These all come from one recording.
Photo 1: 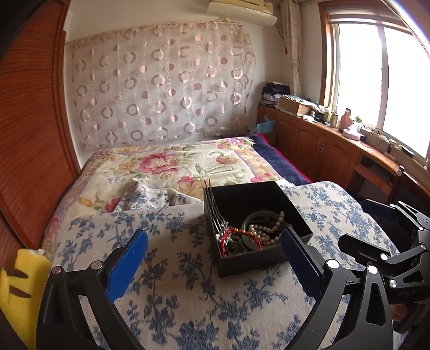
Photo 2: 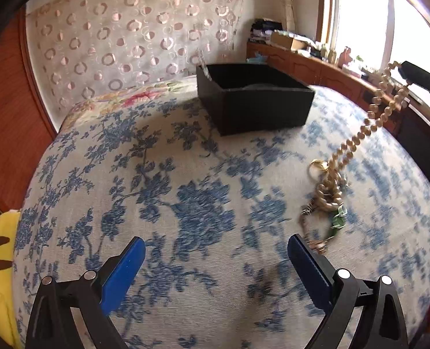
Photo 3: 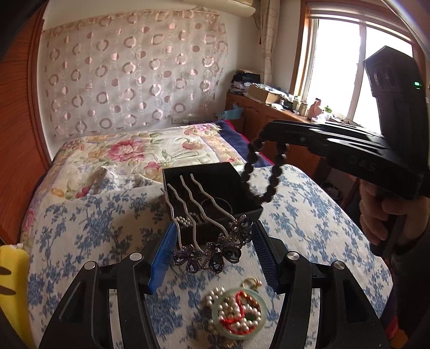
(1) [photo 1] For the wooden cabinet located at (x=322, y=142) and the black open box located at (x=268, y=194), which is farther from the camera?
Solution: The wooden cabinet
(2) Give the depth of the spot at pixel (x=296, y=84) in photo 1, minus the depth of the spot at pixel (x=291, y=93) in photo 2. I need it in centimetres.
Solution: 143 centimeters
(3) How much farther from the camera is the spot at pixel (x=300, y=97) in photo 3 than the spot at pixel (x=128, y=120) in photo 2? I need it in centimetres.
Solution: 136 centimeters
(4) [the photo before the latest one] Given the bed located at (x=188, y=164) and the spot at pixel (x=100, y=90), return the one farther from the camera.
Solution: The spot at pixel (x=100, y=90)
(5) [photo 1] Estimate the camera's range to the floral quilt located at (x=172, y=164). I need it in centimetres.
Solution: 104 centimeters
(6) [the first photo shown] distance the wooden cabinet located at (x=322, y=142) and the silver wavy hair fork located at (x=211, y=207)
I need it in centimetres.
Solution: 143 centimeters
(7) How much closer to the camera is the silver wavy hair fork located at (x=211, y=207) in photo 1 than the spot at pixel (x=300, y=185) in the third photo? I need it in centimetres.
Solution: 15 centimeters
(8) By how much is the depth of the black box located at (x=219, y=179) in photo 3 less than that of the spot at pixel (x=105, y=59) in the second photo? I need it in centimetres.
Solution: 97 centimeters
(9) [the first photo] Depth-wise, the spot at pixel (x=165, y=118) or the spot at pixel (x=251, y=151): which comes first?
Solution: The spot at pixel (x=251, y=151)
